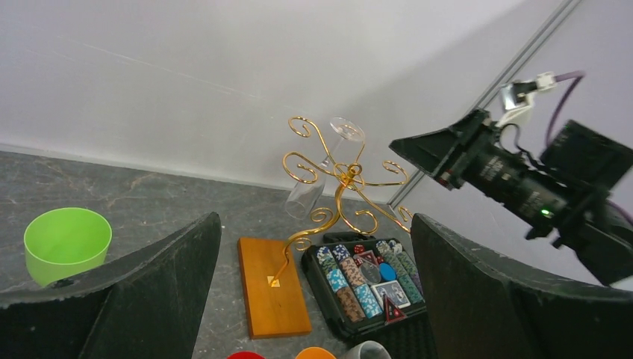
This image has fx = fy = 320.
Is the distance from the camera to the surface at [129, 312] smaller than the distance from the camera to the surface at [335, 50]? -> Yes
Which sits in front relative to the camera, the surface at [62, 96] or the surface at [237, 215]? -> The surface at [62, 96]
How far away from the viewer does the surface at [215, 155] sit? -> 80.5 centimetres
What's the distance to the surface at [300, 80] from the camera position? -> 73.9 centimetres
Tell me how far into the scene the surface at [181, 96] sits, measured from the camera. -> 67.1 centimetres
